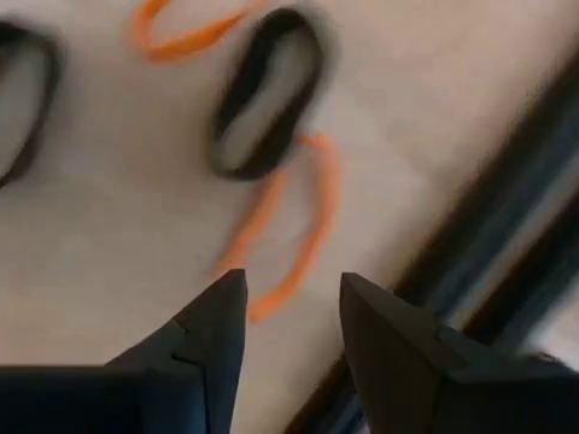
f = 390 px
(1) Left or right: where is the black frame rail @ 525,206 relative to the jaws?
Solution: Right
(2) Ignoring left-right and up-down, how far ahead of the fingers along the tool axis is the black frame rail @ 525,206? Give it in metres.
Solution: 0.055 metres
